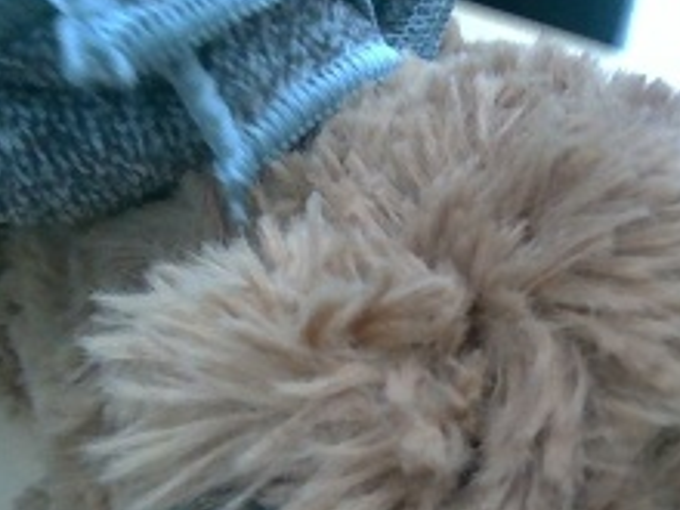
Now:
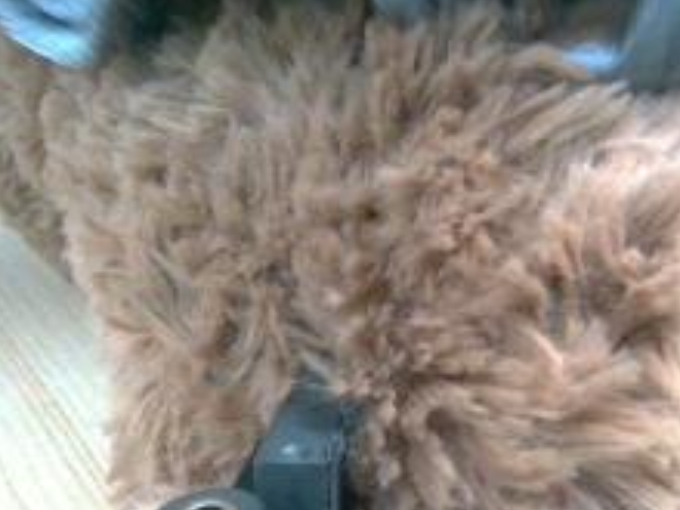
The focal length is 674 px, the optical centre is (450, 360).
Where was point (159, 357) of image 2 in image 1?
out of view
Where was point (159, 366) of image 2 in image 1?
out of view
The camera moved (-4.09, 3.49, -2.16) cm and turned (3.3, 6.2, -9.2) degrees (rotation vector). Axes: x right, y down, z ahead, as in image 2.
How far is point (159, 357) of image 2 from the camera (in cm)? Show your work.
In image 1: out of view, so can't triangulate
Depth by eye ≈ 9.1 cm
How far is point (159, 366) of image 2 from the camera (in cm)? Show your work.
In image 1: out of view, so can't triangulate
Depth by eye ≈ 9.1 cm
